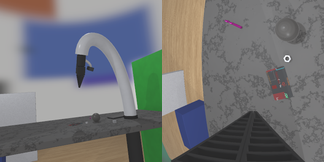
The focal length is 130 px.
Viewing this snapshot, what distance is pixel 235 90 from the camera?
1.372 ft

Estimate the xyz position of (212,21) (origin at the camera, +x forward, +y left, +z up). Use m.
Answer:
(0.414, 0.111, 0.201)

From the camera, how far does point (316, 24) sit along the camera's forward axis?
255 millimetres

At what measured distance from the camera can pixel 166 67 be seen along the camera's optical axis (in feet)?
8.071

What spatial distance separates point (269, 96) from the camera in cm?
36.2

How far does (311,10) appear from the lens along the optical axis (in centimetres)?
25.1

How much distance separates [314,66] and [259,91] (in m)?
0.169

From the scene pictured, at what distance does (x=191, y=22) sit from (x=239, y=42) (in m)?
1.816

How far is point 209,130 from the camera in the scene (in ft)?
1.821

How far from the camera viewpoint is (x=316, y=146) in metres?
0.313

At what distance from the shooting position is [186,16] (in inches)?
72.66

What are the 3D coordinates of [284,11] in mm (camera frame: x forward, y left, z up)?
(287, -100, 177)

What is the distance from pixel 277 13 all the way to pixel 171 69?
8.347ft

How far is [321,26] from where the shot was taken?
250 mm

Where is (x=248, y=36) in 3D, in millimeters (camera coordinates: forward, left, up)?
(355, -14, 126)
